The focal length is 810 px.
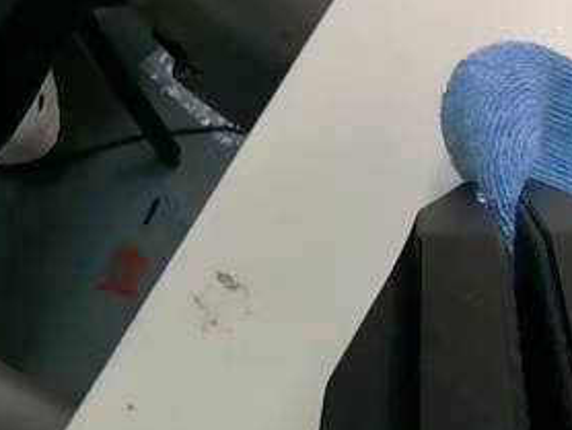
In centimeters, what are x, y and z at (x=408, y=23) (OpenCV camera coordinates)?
(2.2, -3.5, 14.6)

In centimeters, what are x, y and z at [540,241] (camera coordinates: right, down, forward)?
(2.4, 0.3, 7.5)

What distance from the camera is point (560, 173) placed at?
112mm

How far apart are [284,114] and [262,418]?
0.049 meters

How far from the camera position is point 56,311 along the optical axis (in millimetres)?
881

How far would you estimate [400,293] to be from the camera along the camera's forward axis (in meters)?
0.075

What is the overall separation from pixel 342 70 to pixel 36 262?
803mm

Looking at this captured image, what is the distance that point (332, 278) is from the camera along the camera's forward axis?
12.8 centimetres

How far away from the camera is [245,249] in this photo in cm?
13.0

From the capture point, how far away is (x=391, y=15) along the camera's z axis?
147 mm

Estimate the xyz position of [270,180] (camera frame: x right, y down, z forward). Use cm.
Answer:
(-0.2, -0.6, 13.4)

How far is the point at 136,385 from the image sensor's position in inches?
4.80

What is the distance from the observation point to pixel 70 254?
0.897 metres

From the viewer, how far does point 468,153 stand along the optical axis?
3.94 inches

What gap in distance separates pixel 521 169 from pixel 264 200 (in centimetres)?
4.8
